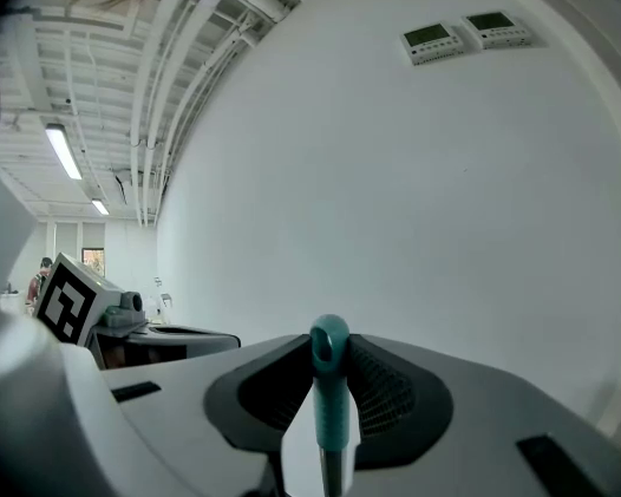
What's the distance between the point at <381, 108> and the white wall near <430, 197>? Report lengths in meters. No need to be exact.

It's about 0.16 meters.

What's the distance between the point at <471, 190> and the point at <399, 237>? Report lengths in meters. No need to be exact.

It's about 0.10 meters.

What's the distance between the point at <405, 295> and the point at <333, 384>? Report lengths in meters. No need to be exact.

It's about 0.14 meters.

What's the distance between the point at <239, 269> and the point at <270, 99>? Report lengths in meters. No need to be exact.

It's about 0.48 meters.

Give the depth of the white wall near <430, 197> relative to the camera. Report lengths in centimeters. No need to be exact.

Looks like 17 centimeters.

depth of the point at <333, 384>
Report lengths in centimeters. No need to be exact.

10 centimeters from the camera.

